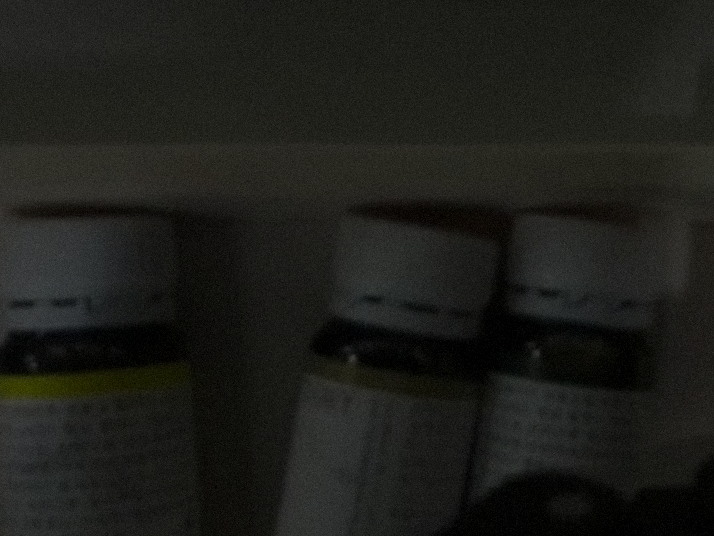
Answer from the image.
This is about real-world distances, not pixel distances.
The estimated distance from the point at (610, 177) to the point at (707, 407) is 4.6 cm.
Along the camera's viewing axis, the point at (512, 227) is 17.5 cm out.
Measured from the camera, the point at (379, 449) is 16.7 cm away.
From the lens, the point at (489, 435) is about 17.1 cm away.
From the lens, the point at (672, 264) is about 18.8 cm away.
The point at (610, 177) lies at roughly 16.6 cm from the camera.
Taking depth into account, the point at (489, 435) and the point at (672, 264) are 4.1 cm apart.
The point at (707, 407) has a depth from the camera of 19.0 cm.
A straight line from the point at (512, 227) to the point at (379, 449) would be 3.5 cm long.
